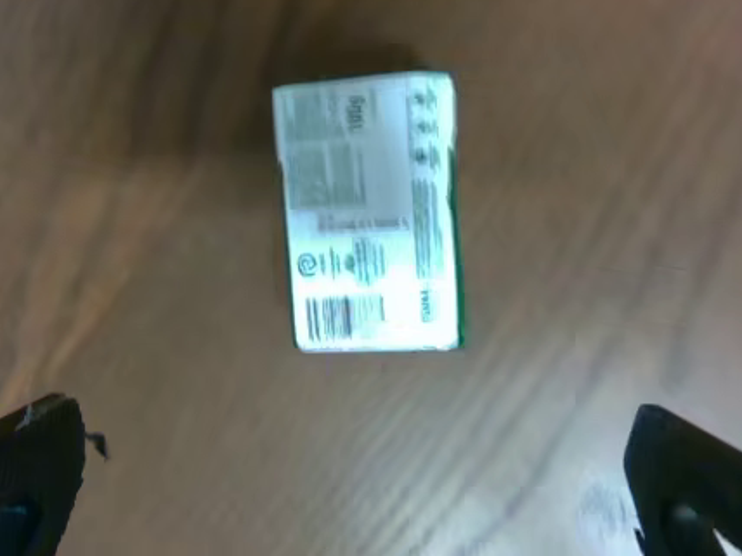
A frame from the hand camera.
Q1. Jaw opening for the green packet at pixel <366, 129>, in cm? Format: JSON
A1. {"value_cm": 5.3}

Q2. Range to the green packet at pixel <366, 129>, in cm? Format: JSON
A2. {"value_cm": 17.3}

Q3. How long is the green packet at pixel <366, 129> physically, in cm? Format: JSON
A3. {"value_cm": 8.5}

